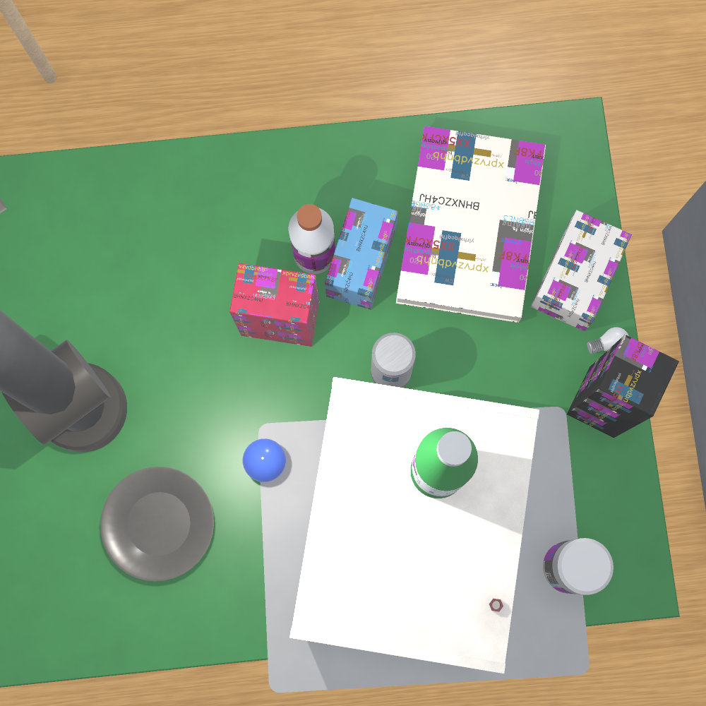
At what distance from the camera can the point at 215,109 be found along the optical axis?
8.026 ft

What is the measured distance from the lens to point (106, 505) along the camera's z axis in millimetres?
1509

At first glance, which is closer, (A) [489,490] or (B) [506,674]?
(A) [489,490]

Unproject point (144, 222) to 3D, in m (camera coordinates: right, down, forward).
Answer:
(-0.283, -0.177, 1.596)

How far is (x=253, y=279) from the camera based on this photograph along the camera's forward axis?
1431 mm

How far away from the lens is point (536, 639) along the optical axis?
1.49m

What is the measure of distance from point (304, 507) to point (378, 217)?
0.39m

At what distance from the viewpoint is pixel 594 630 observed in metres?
2.25

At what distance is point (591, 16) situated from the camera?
2.48 metres

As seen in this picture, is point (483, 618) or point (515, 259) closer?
point (483, 618)

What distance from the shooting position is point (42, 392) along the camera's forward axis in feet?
4.20

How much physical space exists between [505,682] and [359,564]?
1084 millimetres

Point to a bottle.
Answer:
(312, 238)

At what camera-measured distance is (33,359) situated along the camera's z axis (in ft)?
3.99

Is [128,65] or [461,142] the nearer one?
[461,142]

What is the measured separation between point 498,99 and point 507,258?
3.237ft

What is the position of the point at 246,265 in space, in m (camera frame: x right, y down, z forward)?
(-0.130, -0.107, 1.434)

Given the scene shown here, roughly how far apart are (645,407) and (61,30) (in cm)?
166.5
